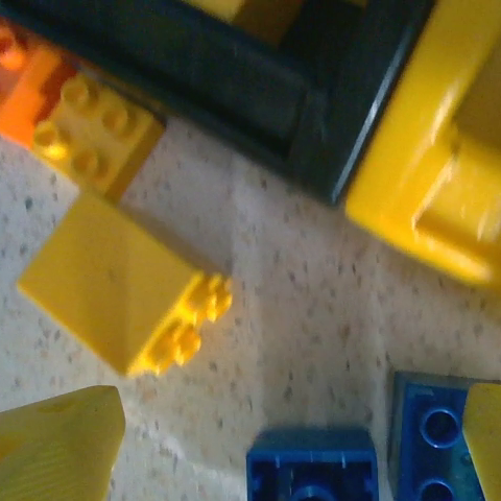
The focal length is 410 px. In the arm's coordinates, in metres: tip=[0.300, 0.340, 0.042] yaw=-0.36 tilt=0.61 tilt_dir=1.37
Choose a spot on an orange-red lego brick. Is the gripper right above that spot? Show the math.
Orange-red lego brick: at (7, 75)
Going straight down, the gripper lands at: (302, 384)
Error right in the image ≈ -0.086 m
Error up in the image ≈ 0.093 m
Image right, in the arm's axes = (cos(yaw), sin(yaw)) = (cos(-0.36), sin(-0.36)) = (0.936, -0.352)
Image up, in the arm's axes = (-sin(yaw), cos(yaw)) = (0.352, 0.936)
Move = error right × image right + error up × image up = -0.086 × (0.936, -0.352) + 0.093 × (0.352, 0.936) = (-0.048, 0.117) m
Target = tip + move = (0.300, 0.340) + (-0.048, 0.117) = (0.252, 0.457) m
Length of the move = √((-0.048)² + 0.117²) = 0.126 m
Lined up (within 0.02 m)? 0.126 ≥ 0.02, so no
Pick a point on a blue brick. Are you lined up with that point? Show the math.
Blue brick: at (295, 463)
Going straight down, the gripper lands at: (302, 384)
Error right in the image ≈ 0.000 m
Error up in the image ≈ -0.016 m
Image right, in the arm's axes = (cos(yaw), sin(yaw)) = (cos(-0.36), sin(-0.36)) = (0.936, -0.352)
Image up, in the arm's axes = (-sin(yaw), cos(yaw)) = (0.352, 0.936)
Move = error right × image right + error up × image up = 0.000 × (0.936, -0.352) + (-0.016) × (0.352, 0.936) = (-0.006, -0.015) m
Target = tip + move = (0.300, 0.340) + (-0.006, -0.015) = (0.294, 0.325) m
Length of the move = √((-0.006)² + (-0.015)²) = 0.016 m
Lined up (within 0.02 m)? 0.016 < 0.02, so yes
